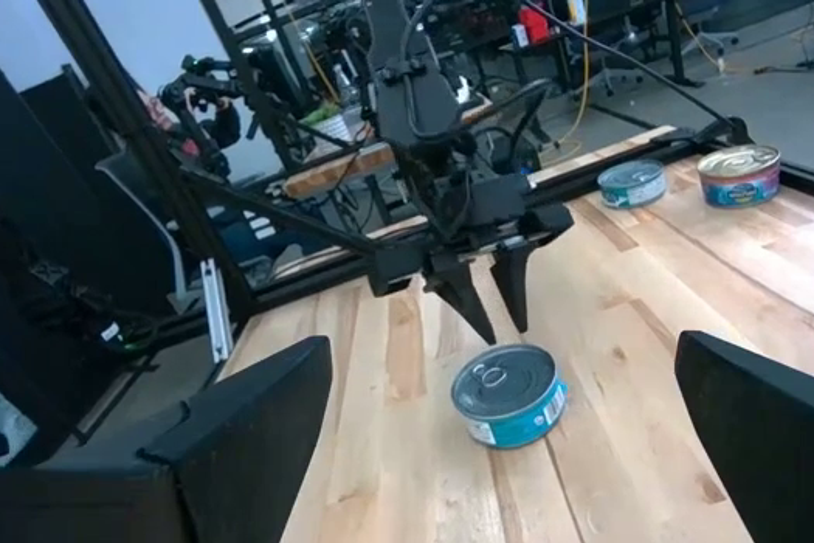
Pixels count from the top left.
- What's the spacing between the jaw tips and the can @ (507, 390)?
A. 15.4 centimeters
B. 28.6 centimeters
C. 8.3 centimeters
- B.
